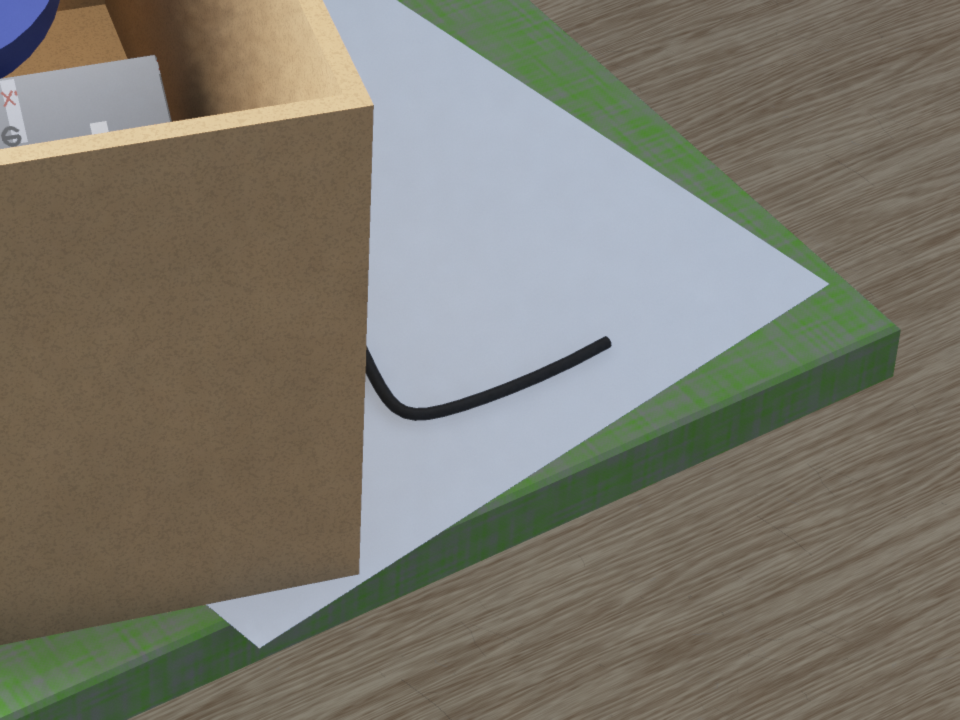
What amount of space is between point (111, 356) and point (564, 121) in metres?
0.38

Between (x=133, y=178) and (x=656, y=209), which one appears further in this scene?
(x=656, y=209)

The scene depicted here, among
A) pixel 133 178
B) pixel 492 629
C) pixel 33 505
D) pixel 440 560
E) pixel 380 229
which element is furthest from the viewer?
pixel 492 629

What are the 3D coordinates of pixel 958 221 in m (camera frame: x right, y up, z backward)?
(0.395, 0.114, -2.881)

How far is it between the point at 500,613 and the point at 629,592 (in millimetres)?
98

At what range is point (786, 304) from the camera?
4.689ft

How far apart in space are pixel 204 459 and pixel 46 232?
0.13 meters

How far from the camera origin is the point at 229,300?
1.19 meters

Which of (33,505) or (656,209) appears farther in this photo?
(656,209)

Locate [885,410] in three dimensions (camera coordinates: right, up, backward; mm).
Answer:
(314, -39, -2702)

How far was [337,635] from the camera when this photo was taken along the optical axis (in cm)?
249.5

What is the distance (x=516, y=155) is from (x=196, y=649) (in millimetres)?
314

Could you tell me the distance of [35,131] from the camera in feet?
4.43

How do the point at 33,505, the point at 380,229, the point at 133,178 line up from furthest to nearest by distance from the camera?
the point at 380,229 > the point at 33,505 > the point at 133,178

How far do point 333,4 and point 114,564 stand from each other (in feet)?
1.30

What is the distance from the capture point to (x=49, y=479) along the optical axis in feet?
4.00

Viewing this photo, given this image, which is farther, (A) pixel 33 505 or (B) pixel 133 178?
(A) pixel 33 505

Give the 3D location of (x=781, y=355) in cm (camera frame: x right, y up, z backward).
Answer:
(12.2, 0.2, -140.6)

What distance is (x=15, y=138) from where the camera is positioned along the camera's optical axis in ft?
4.43

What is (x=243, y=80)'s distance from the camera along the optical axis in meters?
1.31

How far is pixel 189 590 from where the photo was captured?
1.28m

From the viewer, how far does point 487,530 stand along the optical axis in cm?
134.0

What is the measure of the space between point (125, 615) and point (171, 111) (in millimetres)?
265
